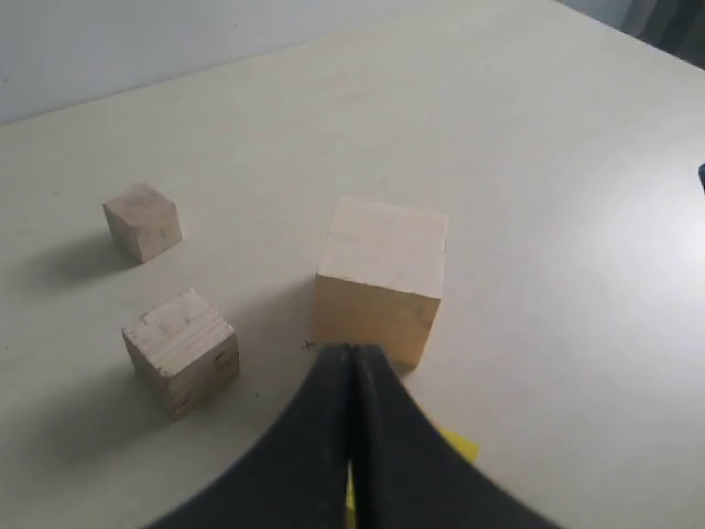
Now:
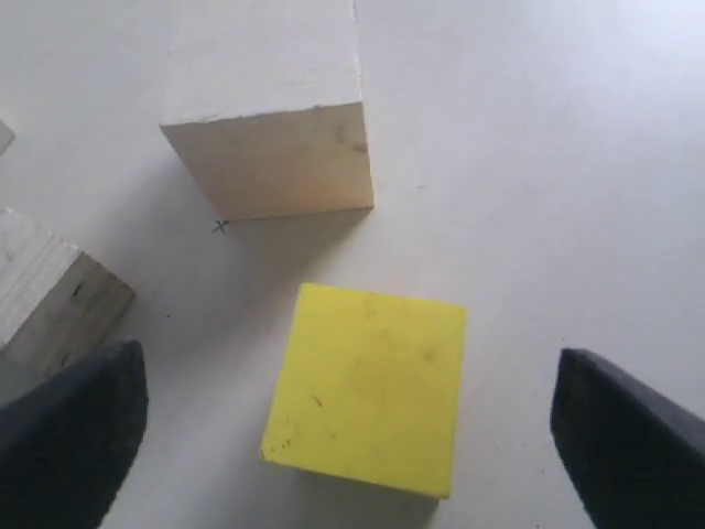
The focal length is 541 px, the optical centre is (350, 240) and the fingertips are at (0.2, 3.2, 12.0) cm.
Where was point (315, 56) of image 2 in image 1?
[418, 264]
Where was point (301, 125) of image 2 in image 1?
[399, 300]
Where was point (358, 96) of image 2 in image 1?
[439, 295]
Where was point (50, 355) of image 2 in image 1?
[183, 394]
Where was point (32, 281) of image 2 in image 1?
[199, 340]
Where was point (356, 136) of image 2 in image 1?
[428, 317]
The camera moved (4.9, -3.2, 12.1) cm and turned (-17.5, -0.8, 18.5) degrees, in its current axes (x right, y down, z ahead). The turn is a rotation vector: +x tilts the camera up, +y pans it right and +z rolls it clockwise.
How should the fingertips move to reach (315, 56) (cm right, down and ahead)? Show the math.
Same point in image 1: (418, 264)
Lens distortion: small
Corrected for the turn = (418, 264) rotated by (17.5, 0.8, -18.5) degrees = (405, 73)
Disparity in x = 405 - 315 = 90 px
Pixels from centre = 405 - 350 = 55 px
Depth = (focal length × move right - pixels from centre × move ahead) / disparity = (541 × 4.9 - 55 × 12.1) / 90 = (2650.9 - 665.5) / 90 = 1985.4 / 90 = 22.1 cm
Right of the camera = (x - centre x) × depth / focal length = (315 - 350) × 22.1 / 541 = -1.4 cm
Down from the camera = (y - centre y) × depth / focal length = (56 - 240) × 22.1 / 541 = -7.5 cm
From the fingertips = (right, down, depth) - fingertips = (-1.4, -7.5, 22.1) - (0.2, 3.2, 12.0) = (-1.6, -10.7, 10.1) cm
Is that point where the fingertips would close? no
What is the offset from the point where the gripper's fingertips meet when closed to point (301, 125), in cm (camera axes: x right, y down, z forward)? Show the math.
Same point in image 1: (399, 300)
Lens distortion: small
Corrected for the turn = (399, 300) rotated by (17.5, 0.8, -18.5) degrees = (397, 116)
Disparity in x = 397 - 301 = 96 px
Pixels from centre = 397 - 350 = 47 px
Depth = (focal length × move right - pixels from centre × move ahead) / disparity = (541 × 4.9 - 47 × 12.1) / 96 = (2650.9 - 568.7) / 96 = 2082.2 / 96 = 21.7 cm
Right of the camera = (x - centre x) × depth / focal length = (301 - 350) × 21.7 / 541 = -2.0 cm
Down from the camera = (y - centre y) × depth / focal length = (125 - 240) × 21.7 / 541 = -4.6 cm
From the fingertips = (right, down, depth) - fingertips = (-2.0, -4.6, 21.7) - (0.2, 3.2, 12.0) = (-2.2, -7.8, 9.7) cm
Is that point where the fingertips would close? no
